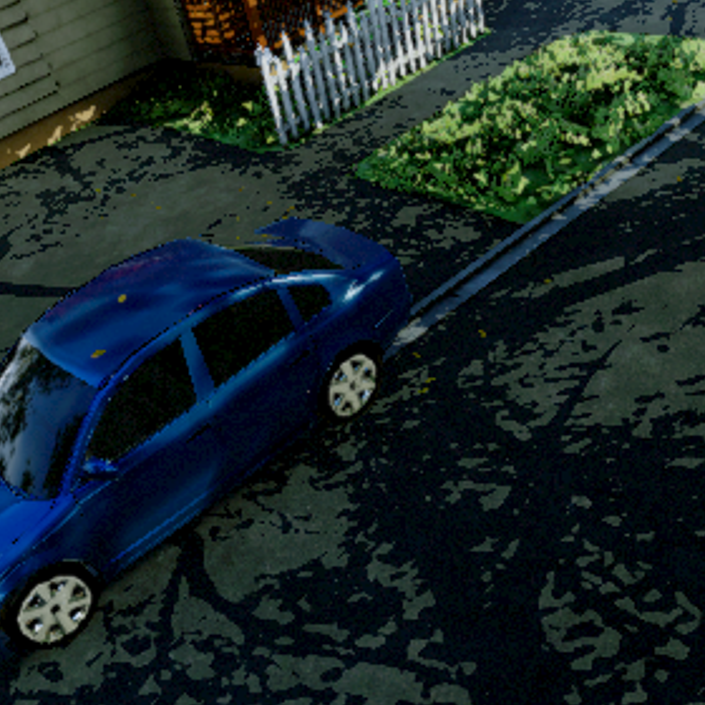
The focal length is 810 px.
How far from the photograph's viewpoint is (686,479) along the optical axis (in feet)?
17.2

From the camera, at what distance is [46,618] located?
4953 mm

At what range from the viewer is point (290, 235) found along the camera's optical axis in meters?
6.93

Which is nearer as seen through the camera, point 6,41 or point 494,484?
point 494,484

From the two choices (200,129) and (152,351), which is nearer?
(152,351)

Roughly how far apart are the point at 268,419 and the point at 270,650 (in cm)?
173

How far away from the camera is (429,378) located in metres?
6.74

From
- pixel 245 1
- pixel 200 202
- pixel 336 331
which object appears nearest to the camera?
pixel 336 331

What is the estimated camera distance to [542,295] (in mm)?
7395

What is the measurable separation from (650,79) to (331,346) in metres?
6.69

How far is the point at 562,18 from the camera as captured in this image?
42.8 feet

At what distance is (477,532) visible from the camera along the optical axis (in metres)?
5.22

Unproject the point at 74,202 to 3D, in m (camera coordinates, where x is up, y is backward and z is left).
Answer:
(1.90, -11.31, 3.76)

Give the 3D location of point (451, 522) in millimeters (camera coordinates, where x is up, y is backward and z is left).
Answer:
(-1164, -5338, -663)

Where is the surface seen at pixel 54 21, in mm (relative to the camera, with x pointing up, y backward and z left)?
(4863, -13395, 4588)

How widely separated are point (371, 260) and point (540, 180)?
354 cm

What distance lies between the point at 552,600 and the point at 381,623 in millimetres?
1034

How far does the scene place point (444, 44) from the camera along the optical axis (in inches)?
508

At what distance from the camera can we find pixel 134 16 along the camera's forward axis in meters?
14.3

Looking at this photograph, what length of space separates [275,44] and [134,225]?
4187 millimetres

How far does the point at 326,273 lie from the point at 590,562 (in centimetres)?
276

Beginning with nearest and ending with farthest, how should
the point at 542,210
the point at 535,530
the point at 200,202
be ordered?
the point at 535,530
the point at 542,210
the point at 200,202

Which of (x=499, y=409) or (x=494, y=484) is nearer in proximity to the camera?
(x=494, y=484)
